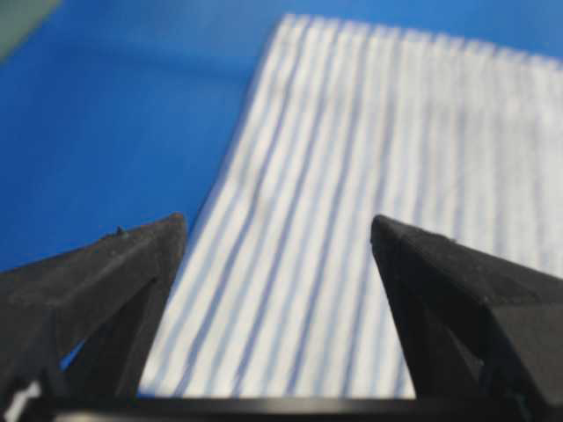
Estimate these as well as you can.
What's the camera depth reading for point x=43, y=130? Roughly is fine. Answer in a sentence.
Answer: The depth at point x=43, y=130 is 40 cm.
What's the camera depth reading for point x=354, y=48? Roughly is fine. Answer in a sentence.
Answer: The depth at point x=354, y=48 is 47 cm.
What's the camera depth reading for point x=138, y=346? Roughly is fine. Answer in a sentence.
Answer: The depth at point x=138, y=346 is 13 cm.
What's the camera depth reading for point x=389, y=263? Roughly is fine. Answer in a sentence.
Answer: The depth at point x=389, y=263 is 15 cm.
